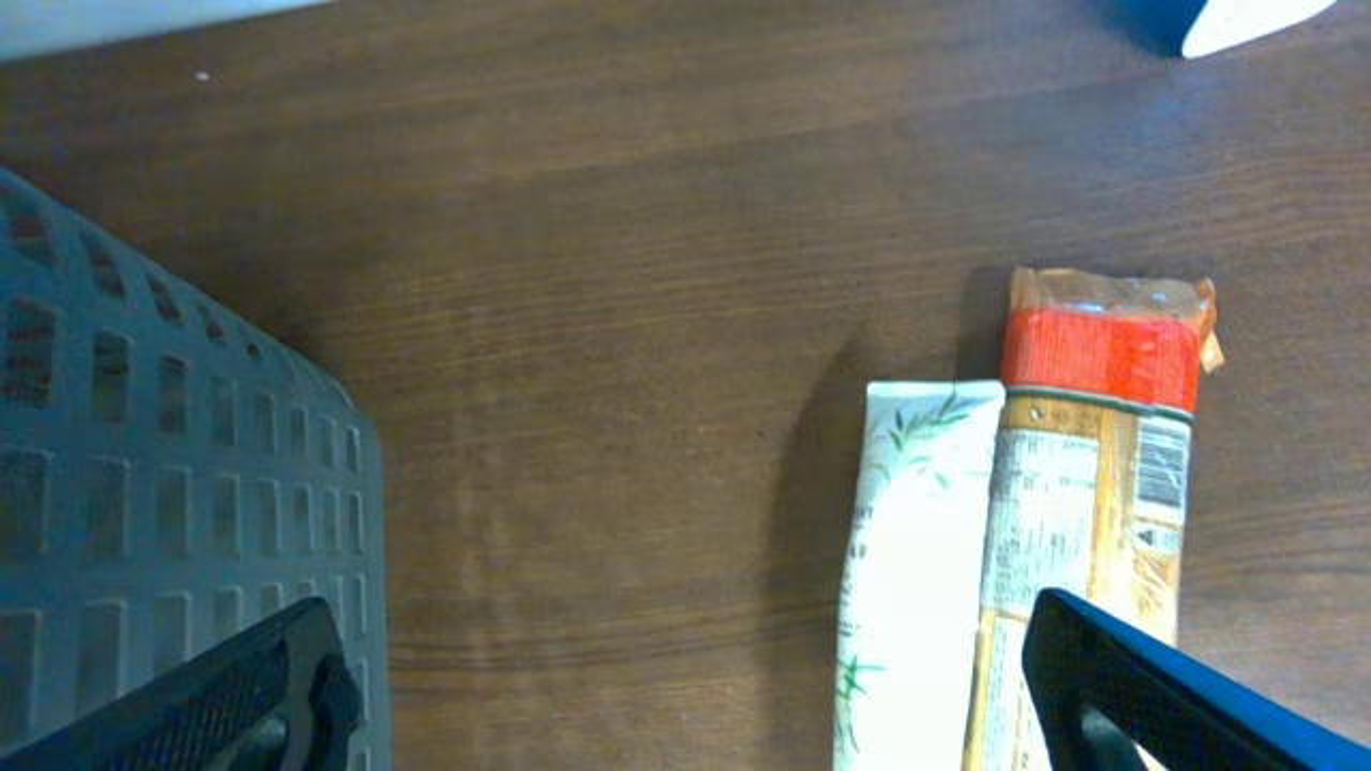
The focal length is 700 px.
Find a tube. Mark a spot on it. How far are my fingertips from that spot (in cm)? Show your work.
Where the fingertips would meet: at (681, 633), depth: about 9.5 cm
Tube: at (915, 547), depth: about 29.8 cm
Ahead = object depth - fingertip depth = 29.8 - 9.5 = 20.3 cm
Right of the fingertips: about 9.8 cm
Down from the fingertips: about 3.5 cm
Straight-line distance = sqrt(ahead^2 + right^2 + down^2) = sqrt(20.3^2 + 9.8^2 + 3.5^2) = 22.8 cm
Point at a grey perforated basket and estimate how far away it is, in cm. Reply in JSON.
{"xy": [193, 448], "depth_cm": 21.7}
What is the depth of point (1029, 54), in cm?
38.9
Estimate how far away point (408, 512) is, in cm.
37.1
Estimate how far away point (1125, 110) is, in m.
0.375
